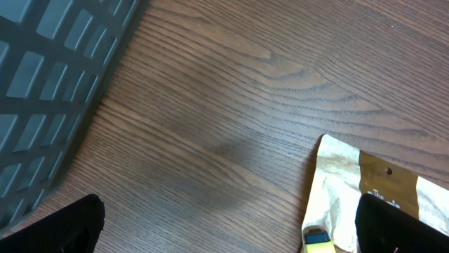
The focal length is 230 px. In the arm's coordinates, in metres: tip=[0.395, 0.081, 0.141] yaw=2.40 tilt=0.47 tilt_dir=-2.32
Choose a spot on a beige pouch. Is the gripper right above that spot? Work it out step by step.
Beige pouch: at (353, 174)
Going straight down, the gripper lands at: (223, 161)
Error right in the image ≈ 0.130 m
Error up in the image ≈ -0.010 m
Image right, in the arm's axes = (cos(yaw), sin(yaw)) = (cos(2.40), sin(2.40)) = (-0.737, 0.675)
Image up, in the arm's axes = (-sin(yaw), cos(yaw)) = (-0.675, -0.737)
Move = error right × image right + error up × image up = 0.130 × (-0.737, 0.675) + (-0.010) × (-0.675, -0.737) = (-0.089, 0.095) m
New position = tip + move = (0.395, 0.081) + (-0.089, 0.095) = (0.306, 0.176) m
Distance to move = √((-0.089)² + 0.095²) = 0.130 m
Lined up (within 0.02 m)? 0.130 ≥ 0.02, so no
